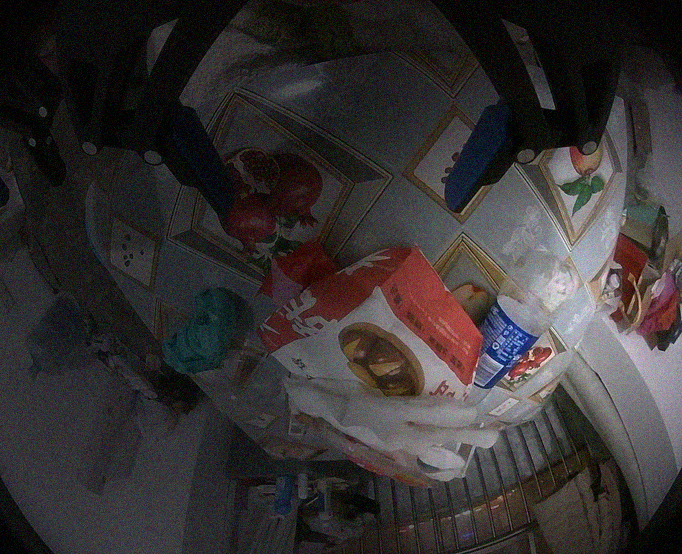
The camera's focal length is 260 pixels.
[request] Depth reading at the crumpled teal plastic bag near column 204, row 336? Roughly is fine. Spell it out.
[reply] Seven inches.
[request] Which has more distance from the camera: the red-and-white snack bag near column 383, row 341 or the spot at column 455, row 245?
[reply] The spot at column 455, row 245.
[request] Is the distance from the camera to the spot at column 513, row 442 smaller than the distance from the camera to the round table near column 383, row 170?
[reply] No.
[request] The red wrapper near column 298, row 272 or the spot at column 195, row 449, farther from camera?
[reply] The spot at column 195, row 449.
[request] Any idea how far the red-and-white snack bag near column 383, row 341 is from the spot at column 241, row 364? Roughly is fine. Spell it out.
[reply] Eight inches.
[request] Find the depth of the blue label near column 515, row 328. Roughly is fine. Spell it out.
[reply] Seven inches.
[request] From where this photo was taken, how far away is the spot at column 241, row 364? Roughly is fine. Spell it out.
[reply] Eleven inches.
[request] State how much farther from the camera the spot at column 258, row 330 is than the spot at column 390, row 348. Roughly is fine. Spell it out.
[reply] Three inches.
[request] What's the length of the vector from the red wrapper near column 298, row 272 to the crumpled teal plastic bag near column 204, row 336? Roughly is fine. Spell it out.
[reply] Four inches.
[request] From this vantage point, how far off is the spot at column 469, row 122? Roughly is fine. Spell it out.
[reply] Six inches.
